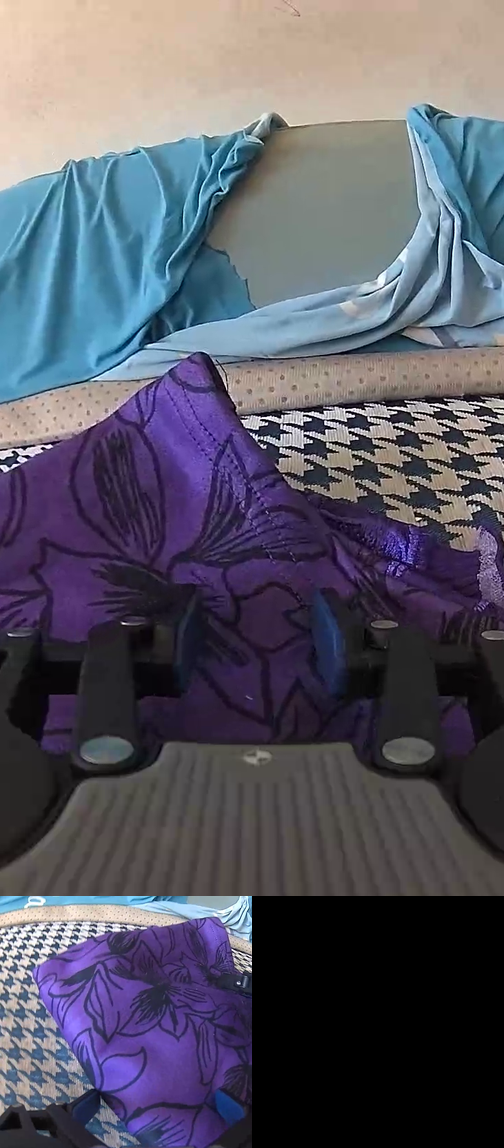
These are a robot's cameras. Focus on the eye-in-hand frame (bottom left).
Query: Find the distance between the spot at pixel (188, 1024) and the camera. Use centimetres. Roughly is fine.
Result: 16 cm
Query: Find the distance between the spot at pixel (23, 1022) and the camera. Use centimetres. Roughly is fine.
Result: 19 cm
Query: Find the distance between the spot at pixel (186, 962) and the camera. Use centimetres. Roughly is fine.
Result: 22 cm
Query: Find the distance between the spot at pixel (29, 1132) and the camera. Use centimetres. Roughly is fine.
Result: 6 cm
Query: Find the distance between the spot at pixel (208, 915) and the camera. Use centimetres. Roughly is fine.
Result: 33 cm
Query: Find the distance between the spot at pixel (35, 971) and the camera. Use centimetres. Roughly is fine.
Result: 17 cm
